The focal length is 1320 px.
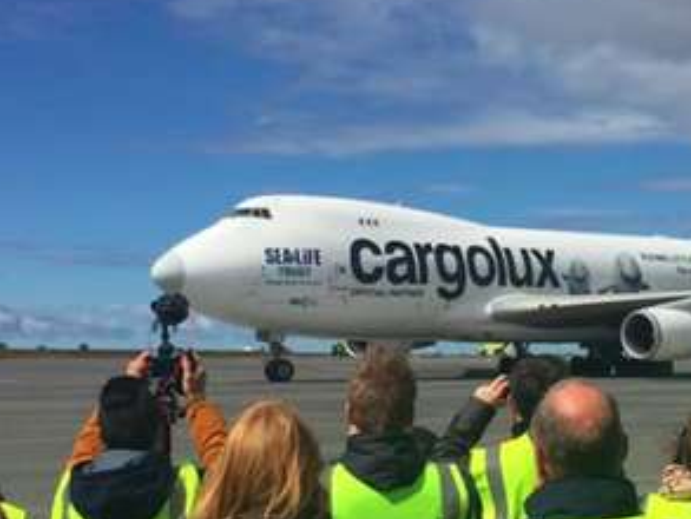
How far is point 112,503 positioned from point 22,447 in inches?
500

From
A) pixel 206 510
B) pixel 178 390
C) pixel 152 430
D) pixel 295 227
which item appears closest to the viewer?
pixel 206 510

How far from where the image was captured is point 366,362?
162 inches

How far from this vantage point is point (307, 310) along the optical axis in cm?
2899

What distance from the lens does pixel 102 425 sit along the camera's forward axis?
12.6 feet

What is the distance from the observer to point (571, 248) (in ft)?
112

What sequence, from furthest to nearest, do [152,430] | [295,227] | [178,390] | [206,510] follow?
[295,227], [178,390], [152,430], [206,510]

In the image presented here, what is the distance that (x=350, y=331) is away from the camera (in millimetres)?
29969

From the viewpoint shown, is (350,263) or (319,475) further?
(350,263)

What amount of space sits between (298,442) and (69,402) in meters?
22.6

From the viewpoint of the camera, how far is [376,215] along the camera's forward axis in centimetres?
3060

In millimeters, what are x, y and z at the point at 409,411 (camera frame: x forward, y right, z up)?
(3964, 191, -458)

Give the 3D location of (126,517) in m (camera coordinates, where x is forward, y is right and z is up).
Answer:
(3.65, -0.59, -0.70)

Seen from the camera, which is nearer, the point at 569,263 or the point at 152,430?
the point at 152,430

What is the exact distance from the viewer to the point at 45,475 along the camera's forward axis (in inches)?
512

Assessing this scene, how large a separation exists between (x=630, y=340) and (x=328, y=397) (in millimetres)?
9262

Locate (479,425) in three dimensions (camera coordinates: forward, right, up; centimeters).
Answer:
(507, 52, -64)

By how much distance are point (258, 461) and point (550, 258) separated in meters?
31.3

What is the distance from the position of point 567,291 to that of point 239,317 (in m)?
9.42

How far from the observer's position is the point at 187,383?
4.71 m

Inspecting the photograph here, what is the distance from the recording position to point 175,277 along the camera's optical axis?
92.7 ft

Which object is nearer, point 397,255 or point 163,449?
point 163,449

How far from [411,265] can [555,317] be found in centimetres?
437
